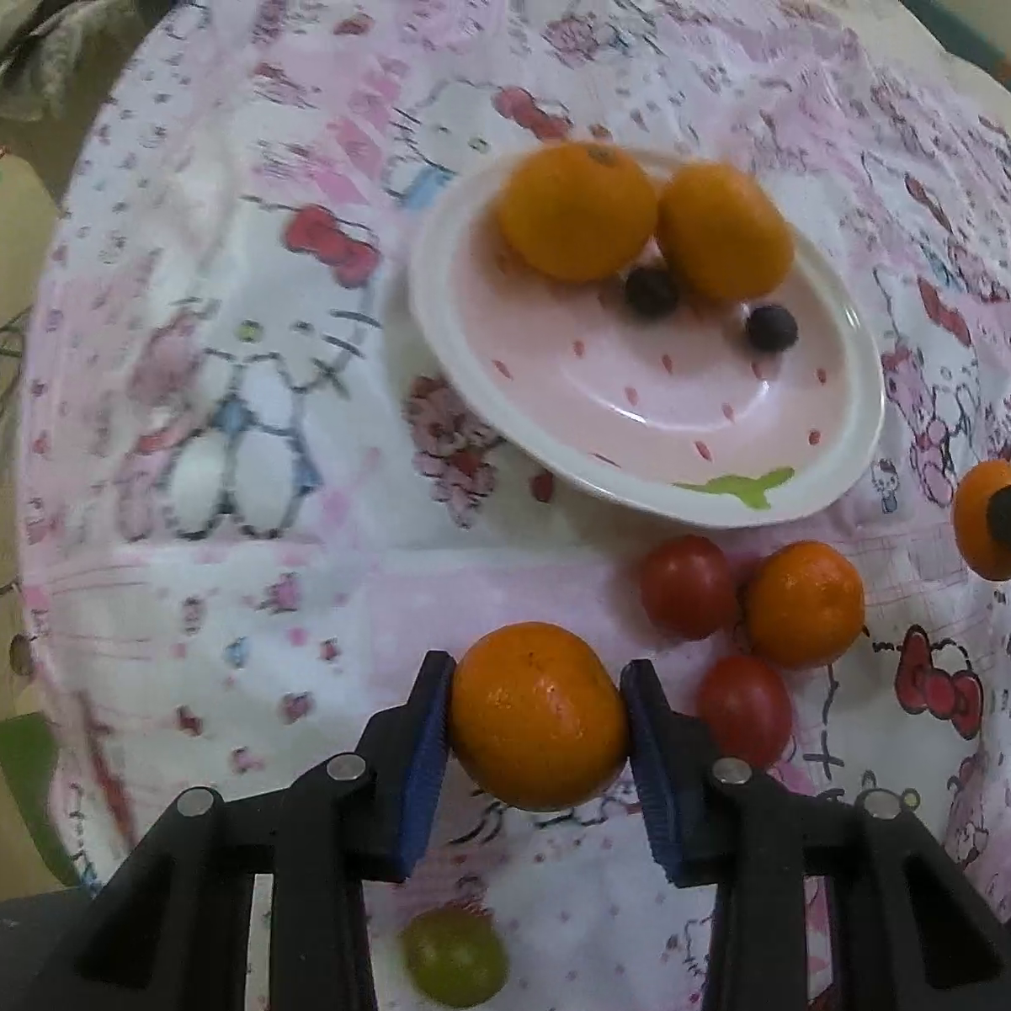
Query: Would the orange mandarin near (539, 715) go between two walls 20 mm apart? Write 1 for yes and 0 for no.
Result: 0
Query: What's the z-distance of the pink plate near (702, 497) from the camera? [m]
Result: Approx. 0.158 m
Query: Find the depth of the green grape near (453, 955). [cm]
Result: Approx. 10.4 cm
